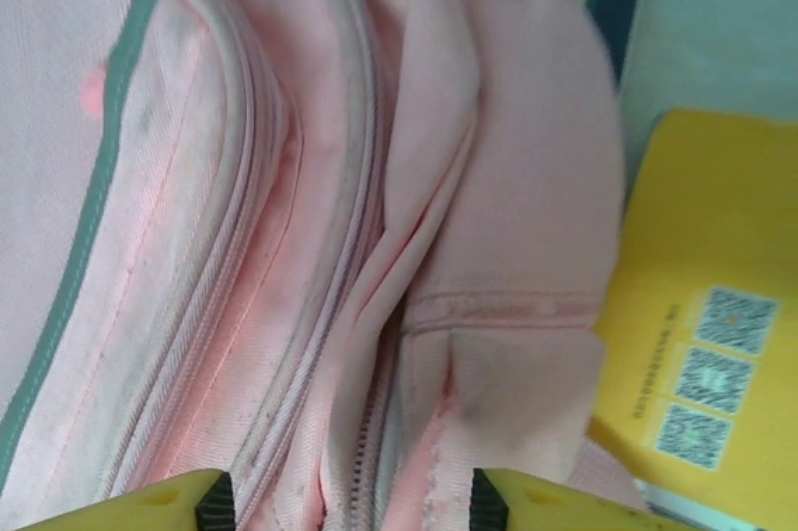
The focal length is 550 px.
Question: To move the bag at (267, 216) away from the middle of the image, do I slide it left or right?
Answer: Left

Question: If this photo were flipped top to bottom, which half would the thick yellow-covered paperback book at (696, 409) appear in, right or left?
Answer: Right

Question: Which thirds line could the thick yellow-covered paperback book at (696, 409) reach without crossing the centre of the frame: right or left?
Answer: Right

